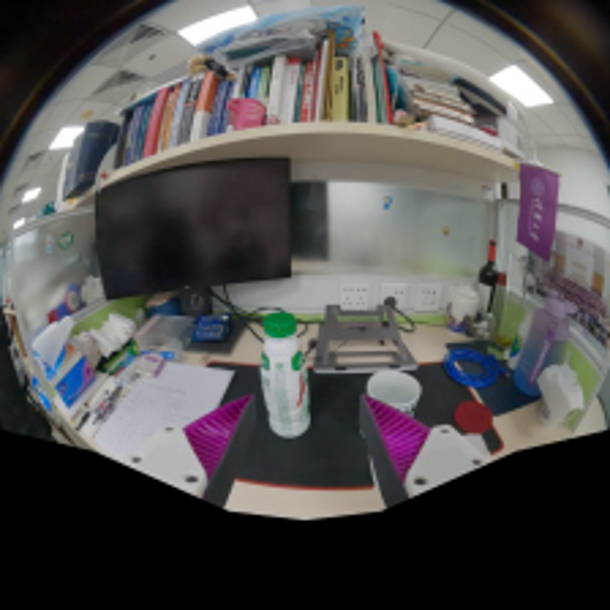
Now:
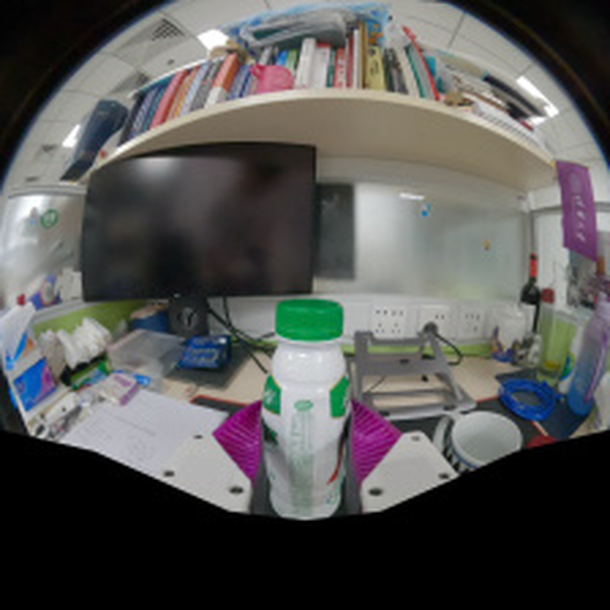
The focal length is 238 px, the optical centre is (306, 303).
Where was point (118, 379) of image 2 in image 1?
[148, 358]
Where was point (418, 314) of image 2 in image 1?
[379, 290]
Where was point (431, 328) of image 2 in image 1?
[390, 301]
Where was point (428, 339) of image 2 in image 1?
[386, 311]
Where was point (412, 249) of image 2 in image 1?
[375, 235]
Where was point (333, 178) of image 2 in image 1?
[306, 179]
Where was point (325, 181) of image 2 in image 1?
[299, 180]
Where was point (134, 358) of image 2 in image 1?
[158, 339]
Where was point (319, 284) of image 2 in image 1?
[298, 266]
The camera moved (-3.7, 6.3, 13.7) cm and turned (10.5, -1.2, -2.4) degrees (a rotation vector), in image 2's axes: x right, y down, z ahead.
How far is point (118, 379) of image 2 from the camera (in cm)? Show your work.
In image 1: (148, 358)
Lens distortion: too large to triangulate
Depth ≈ 31.3 cm
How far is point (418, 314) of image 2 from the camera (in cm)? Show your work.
In image 1: (379, 290)
Lens distortion: too large to triangulate
Depth ≈ 50.3 cm
